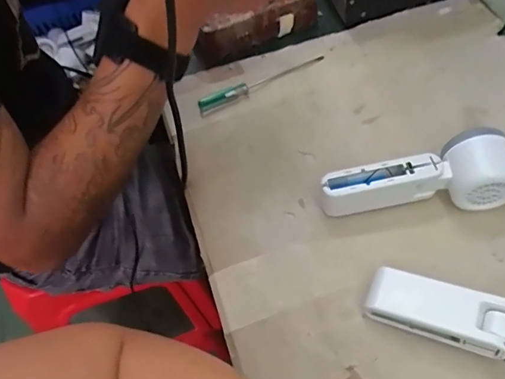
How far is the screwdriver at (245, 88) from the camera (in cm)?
50.5
